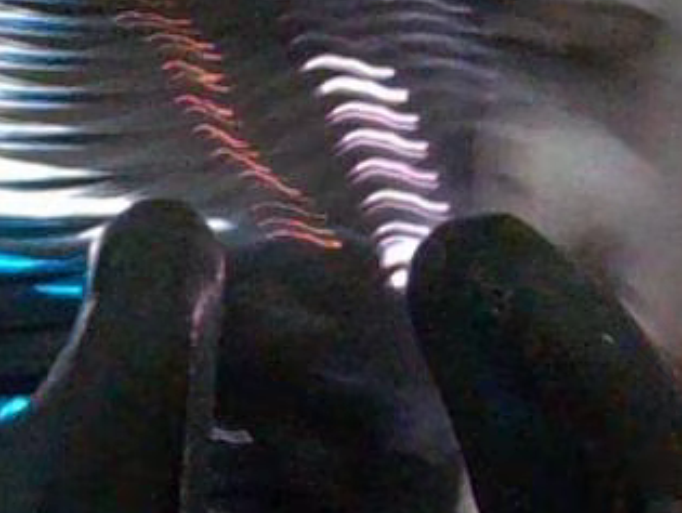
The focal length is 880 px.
What's the depth of the spot at x=159, y=269 in this frame?
1. 3.9 centimeters
2. 8.3 centimeters
3. 37.9 centimeters
4. 17.7 centimeters
2
Farther one, the spot at x=557, y=345 or the spot at x=11, y=87?
1. the spot at x=11, y=87
2. the spot at x=557, y=345
1
Which is the more distant of the spot at x=618, y=457 and the spot at x=509, y=258?
1. the spot at x=618, y=457
2. the spot at x=509, y=258
2
Let me know the depth of the spot at x=172, y=278.
1. 8.1 centimeters
2. 24.9 centimeters
3. 14.2 centimeters
4. 43.6 centimeters
1
What depth would a depth sensor at the camera report for the spot at x=544, y=247?
1. 22.9 centimeters
2. 14.5 centimeters
3. 9.2 centimeters
3
